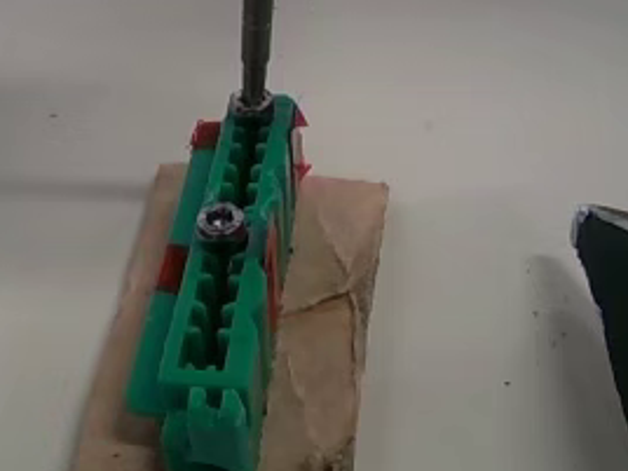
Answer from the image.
The spot at (85, 55) and the green block at pixel (221, 275) differ in depth, and the closer of them is the green block at pixel (221, 275).
Between the spot at (141, 441) and the spot at (10, 99), the one more in the foreground is the spot at (141, 441).
The distance of the green block at pixel (221, 275) from the spot at (141, 441) is about 1.8 centimeters.
Going straight from the spot at (10, 99) to the spot at (85, 55) covers 1.4 centimeters.
The distance from the camera to the spot at (198, 394) is 8.0 centimeters.
